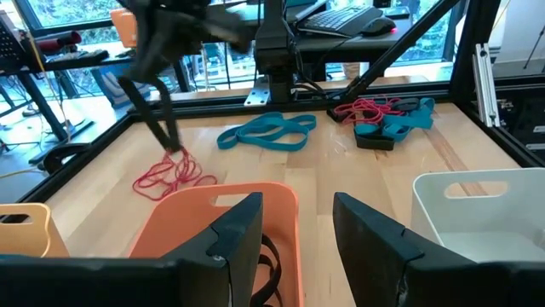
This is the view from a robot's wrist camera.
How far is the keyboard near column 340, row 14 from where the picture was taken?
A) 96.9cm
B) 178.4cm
A
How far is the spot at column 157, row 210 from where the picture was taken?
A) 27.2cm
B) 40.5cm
A
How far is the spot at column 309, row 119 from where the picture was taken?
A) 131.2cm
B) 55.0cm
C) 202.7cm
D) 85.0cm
B
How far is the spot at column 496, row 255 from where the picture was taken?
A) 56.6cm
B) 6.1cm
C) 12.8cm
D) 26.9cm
D
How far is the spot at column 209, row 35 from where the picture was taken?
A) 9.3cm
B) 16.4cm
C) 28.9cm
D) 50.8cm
C
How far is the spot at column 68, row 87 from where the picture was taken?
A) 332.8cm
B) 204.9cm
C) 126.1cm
A
